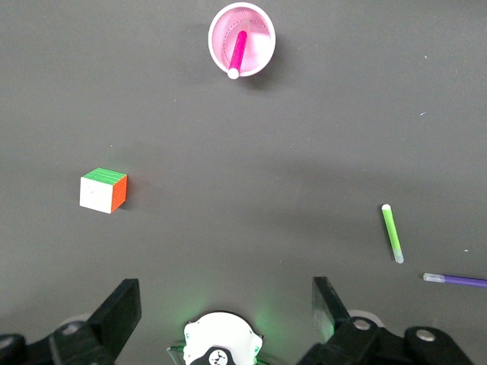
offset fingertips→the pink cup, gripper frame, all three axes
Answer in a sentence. To land the fingertips on the pink cup, translate the gripper 0 millimeters right, 279 millimeters up and 279 millimeters forward.
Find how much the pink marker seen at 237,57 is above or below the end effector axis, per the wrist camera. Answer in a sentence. The TCP, moving up or down in the tool frame to center on the pink marker seen at 237,57, needs to go 212 millimeters up.
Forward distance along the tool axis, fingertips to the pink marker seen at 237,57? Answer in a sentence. Ignoring sideways offset, the pink marker seen at 237,57 is ahead of the fingertips along the gripper's axis by 244 millimeters.
